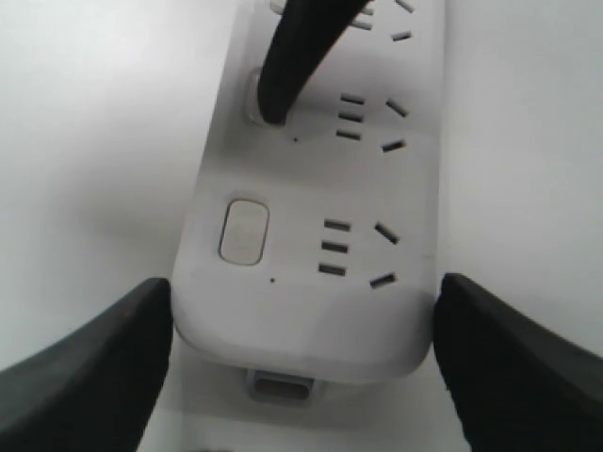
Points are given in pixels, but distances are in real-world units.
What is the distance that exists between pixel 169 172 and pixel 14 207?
0.048m

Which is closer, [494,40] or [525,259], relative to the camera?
[525,259]

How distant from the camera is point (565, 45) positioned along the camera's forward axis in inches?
8.24

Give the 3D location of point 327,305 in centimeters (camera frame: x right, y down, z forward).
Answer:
(0.7, 2.6, 12.0)

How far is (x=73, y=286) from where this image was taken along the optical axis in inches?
5.60

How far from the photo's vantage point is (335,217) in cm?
12.9

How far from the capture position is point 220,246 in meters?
0.121

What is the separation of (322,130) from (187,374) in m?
0.083

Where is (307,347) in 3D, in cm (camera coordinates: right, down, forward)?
(0.2, 3.6, 11.5)

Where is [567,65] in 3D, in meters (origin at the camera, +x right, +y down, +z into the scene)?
(0.117, -0.061, 0.206)

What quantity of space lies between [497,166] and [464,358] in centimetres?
9.9

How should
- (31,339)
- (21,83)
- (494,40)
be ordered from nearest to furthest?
(31,339), (21,83), (494,40)

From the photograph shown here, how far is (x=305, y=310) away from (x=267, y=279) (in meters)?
0.013

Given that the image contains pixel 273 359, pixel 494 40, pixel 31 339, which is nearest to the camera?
pixel 273 359

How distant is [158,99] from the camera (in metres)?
0.169

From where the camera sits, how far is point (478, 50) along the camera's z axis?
201 millimetres

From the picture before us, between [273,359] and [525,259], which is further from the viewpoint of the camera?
[525,259]

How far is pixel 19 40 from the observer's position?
0.168 meters

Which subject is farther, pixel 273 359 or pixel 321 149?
pixel 321 149

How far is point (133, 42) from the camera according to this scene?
0.175m

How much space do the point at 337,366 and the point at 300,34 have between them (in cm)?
8.0

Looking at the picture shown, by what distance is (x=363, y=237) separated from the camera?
128 mm

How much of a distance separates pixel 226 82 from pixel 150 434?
103 mm
